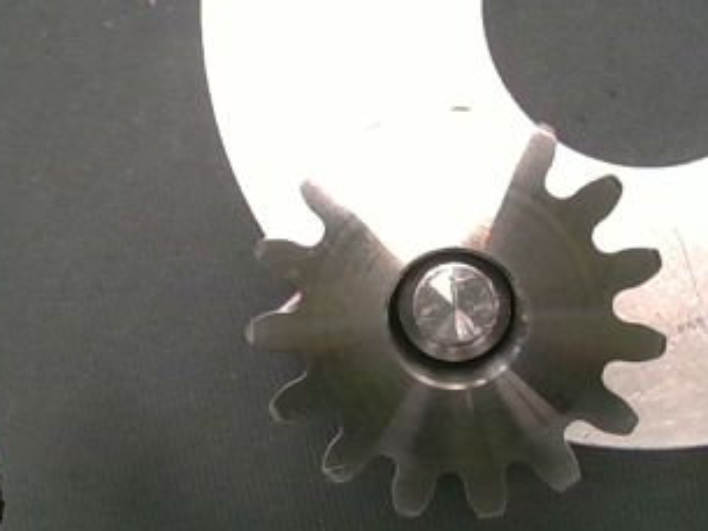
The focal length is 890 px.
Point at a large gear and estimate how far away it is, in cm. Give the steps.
Location: (453, 351)
Endpoints: (422, 166), (504, 507)
Apparent span = √((504 - 422)² + (507 - 166)²) = 351 px
Actual span ≈ 4.4 cm
Distance = focal length · actual span / apparent span = 890 · 4.4 / 351 = 11.2 cm
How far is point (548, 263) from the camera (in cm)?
10.9
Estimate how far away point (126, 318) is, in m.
0.153
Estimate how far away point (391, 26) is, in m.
0.142
